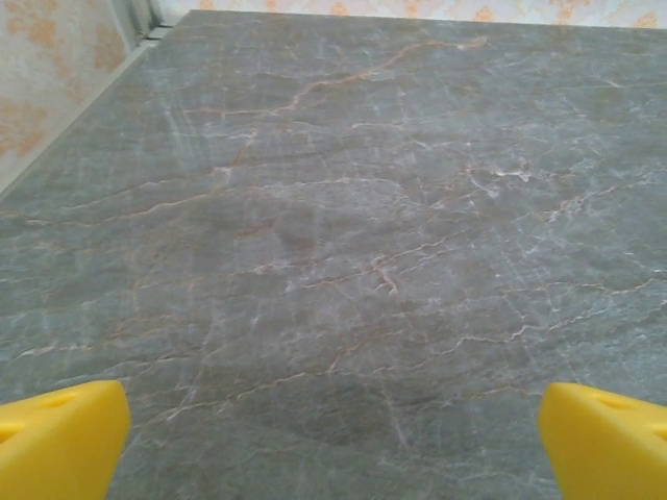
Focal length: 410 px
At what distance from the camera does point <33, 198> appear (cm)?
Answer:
24.1 cm
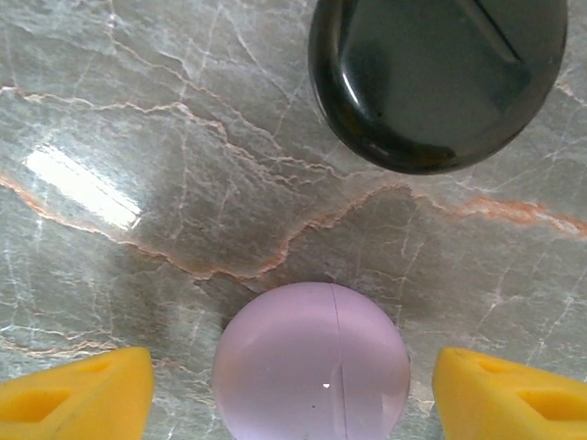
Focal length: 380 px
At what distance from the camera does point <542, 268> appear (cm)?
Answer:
10.4 cm
